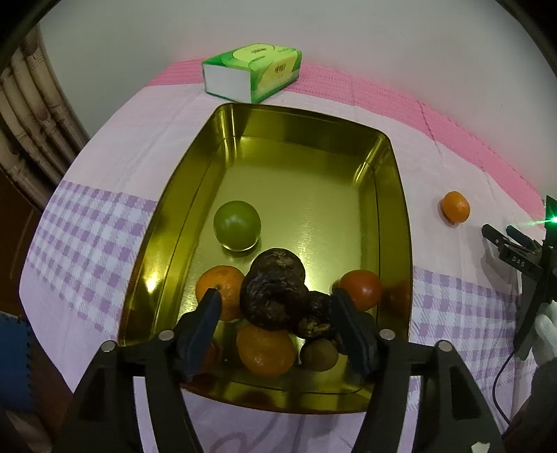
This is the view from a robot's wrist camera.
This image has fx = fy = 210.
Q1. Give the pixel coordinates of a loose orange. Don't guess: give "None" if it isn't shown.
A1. 455,206

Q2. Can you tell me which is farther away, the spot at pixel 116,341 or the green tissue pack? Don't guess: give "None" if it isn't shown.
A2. green tissue pack

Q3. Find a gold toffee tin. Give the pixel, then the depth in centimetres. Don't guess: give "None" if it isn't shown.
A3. 400,223, 14 cm

